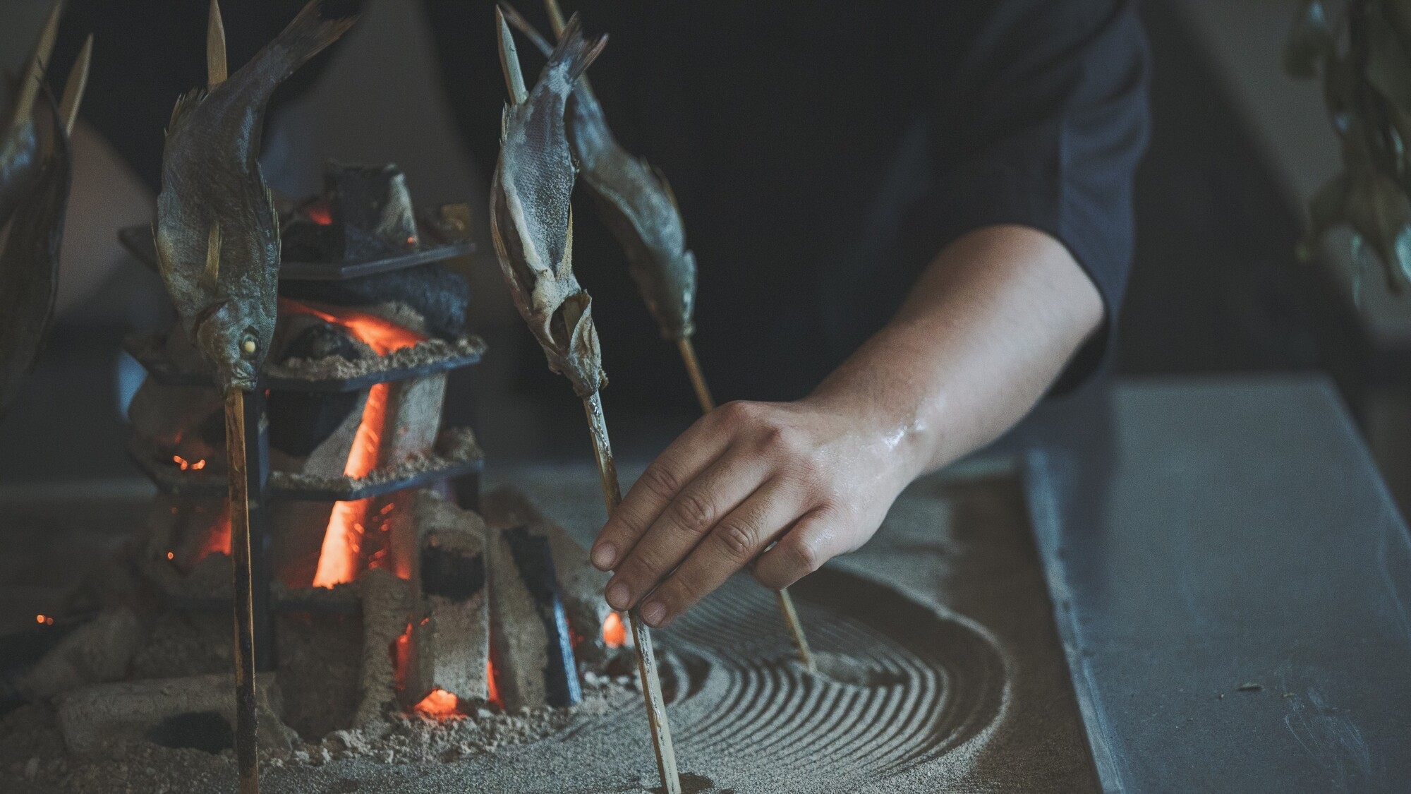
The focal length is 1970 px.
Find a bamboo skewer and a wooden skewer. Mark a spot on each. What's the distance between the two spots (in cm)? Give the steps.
Bamboo skewer: at (592, 427), depth ≈ 95.6 cm
Wooden skewer: at (234, 486), depth ≈ 91.9 cm
Offset in the image plane ≈ 16.8 cm
Depth offset = 95.6 - 91.9 = 3.7 cm
Straight-line distance = sqrt(offset in the image plane^2 + depth offset^2) = sqrt(16.8^2 + 3.7^2) = 17.2 cm
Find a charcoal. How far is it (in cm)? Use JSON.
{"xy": [447, 603], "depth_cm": 104.9}
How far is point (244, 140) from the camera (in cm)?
90.9
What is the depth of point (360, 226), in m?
1.012
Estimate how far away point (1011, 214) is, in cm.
119.6
